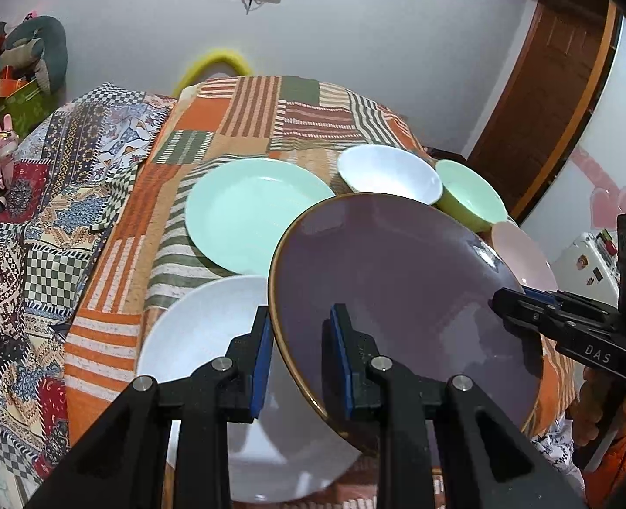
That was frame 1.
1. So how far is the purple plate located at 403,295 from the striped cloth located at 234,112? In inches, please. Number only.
23.9
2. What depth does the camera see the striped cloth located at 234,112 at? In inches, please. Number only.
22.4
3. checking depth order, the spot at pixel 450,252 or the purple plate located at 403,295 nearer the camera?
purple plate located at 403,295
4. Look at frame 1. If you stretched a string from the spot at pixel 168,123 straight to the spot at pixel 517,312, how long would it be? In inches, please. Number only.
27.4
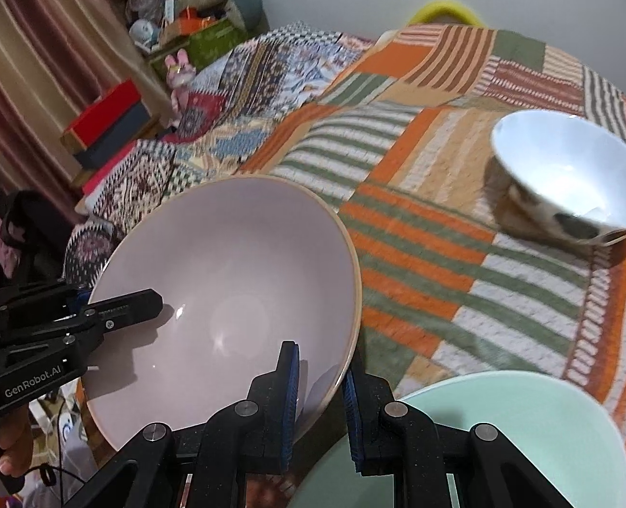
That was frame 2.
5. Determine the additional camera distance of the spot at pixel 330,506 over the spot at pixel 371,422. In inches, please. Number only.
1.0
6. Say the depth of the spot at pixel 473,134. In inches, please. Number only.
9.7
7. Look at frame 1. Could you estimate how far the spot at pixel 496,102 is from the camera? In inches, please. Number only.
63.4
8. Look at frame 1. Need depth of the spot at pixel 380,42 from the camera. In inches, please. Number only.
46.5
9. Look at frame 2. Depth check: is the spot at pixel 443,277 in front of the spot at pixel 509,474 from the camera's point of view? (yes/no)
no
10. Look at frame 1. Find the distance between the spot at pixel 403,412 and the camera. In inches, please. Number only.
2.3
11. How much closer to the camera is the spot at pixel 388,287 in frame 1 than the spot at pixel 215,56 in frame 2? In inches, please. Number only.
38.5
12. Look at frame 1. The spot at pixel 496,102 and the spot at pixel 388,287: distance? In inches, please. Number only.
97.5
